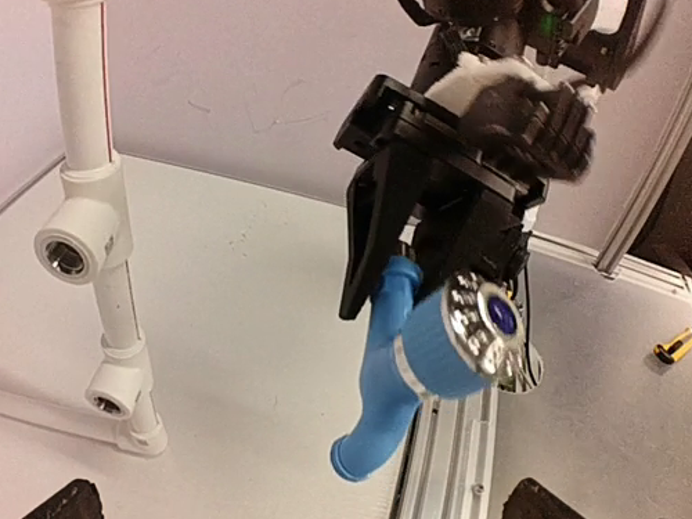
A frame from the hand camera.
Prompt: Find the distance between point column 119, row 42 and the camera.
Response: 0.699 m

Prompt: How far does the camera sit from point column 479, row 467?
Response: 0.459 m

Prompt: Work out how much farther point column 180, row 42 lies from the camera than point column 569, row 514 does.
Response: 0.608 m

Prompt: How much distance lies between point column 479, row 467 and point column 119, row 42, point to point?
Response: 0.843 m

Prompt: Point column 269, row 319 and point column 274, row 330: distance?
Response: 0.019 m

